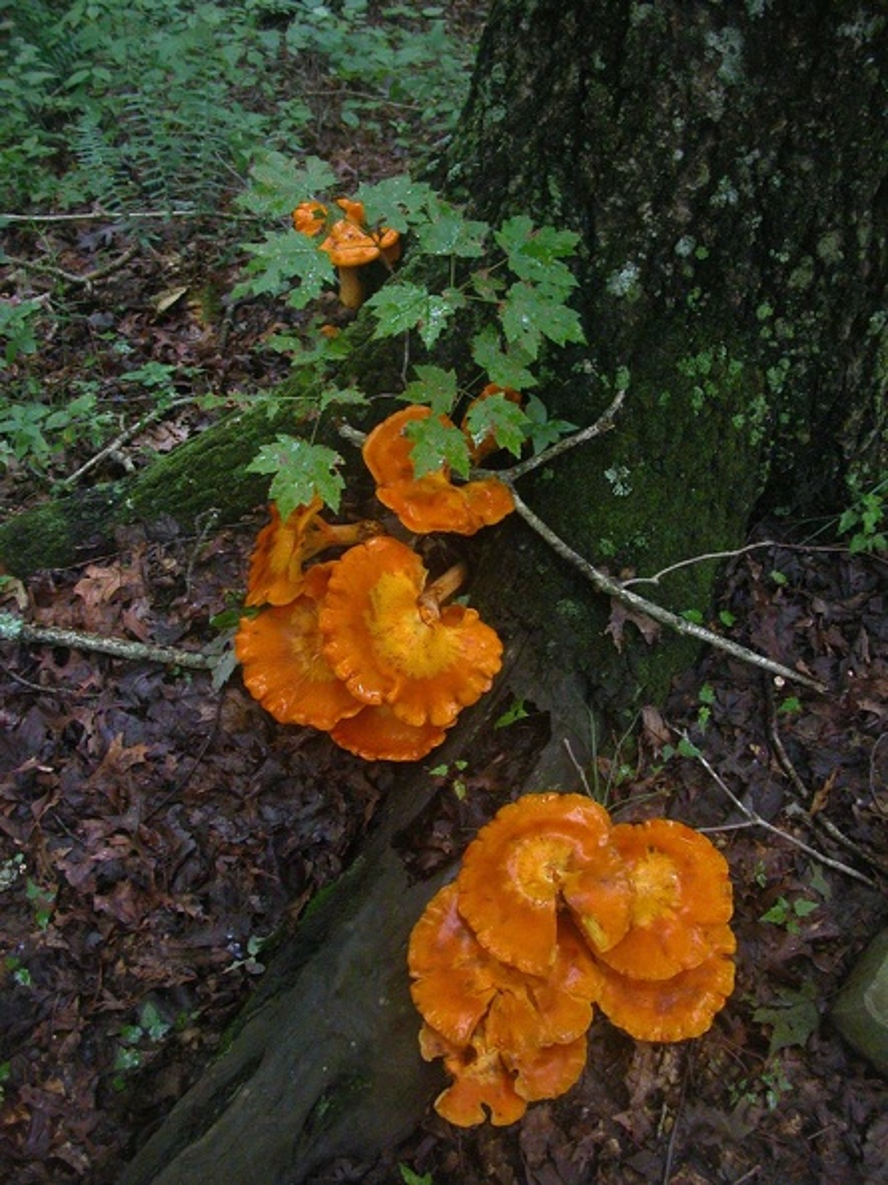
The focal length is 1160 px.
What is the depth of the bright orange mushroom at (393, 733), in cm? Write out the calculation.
Edges: (341, 720), (429, 753)
Real span ≈ 10.8 cm
Span in pixels = √((429 − 341)² + (753 − 720)²) = 94 px
Distance = focal length × real span ÷ span in pixels = 1160 × 10.8 ÷ 94 = 133.3 cm
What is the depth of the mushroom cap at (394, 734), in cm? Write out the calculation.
Edges: (341, 720), (431, 751)
Real span ≈ 10.9 cm
Span in pixels = √((431 − 341)² + (751 − 720)²) = 95 px
Distance = focal length × real span ÷ span in pixels = 1160 × 10.9 ÷ 95 = 133.1 cm
